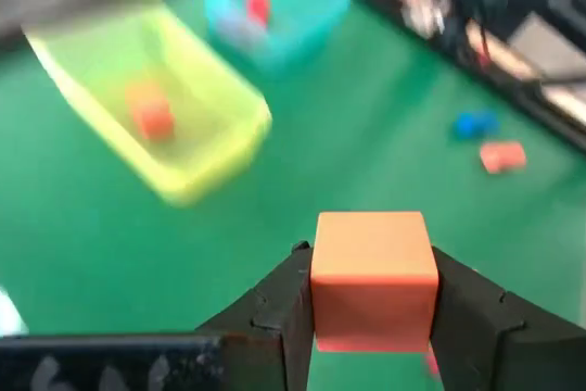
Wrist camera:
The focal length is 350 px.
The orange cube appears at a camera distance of 3.2 inches.
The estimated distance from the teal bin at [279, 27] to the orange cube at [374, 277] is 20.5 inches.
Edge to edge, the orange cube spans 1.2 inches.
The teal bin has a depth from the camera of 20.3 inches.
